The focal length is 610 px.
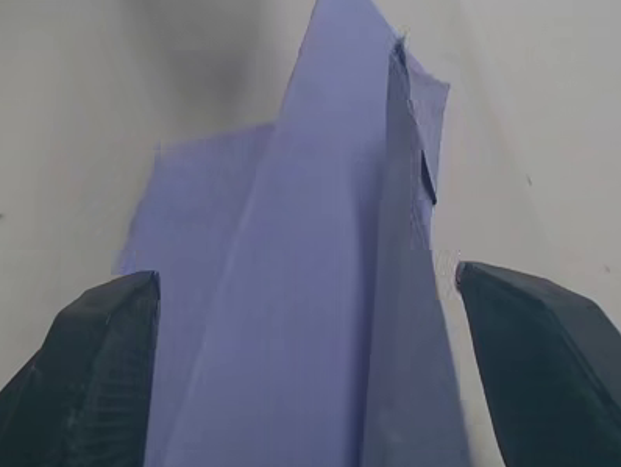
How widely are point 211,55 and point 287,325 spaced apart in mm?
79

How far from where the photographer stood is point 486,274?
0.313ft

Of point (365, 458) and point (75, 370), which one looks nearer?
point (75, 370)

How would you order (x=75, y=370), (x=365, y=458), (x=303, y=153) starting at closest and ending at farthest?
(x=75, y=370)
(x=365, y=458)
(x=303, y=153)

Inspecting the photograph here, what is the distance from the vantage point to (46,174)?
0.118 metres

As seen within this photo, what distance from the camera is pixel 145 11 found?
0.499 feet

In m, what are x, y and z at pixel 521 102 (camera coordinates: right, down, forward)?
(0.061, -0.038, 0.181)

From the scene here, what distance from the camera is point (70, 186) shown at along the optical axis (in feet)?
0.389

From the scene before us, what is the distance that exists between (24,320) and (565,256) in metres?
0.119

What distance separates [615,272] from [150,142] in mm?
113

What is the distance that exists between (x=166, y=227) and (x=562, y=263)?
9.2 cm

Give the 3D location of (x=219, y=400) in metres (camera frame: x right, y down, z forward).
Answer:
(-0.014, 0.026, 0.094)

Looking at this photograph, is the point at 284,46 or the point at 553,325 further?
the point at 284,46

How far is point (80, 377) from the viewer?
0.215 ft

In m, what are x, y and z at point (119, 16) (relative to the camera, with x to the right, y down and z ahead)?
(-0.048, -0.054, 0.148)

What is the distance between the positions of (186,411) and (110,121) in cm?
6.9

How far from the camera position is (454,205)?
14.4 centimetres

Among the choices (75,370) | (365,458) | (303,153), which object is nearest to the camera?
(75,370)

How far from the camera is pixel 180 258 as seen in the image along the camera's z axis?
0.110m

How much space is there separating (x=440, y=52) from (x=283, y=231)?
96 mm

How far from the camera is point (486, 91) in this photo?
17.9 cm

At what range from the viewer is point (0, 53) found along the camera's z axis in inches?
5.07

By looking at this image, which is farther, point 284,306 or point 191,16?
point 191,16
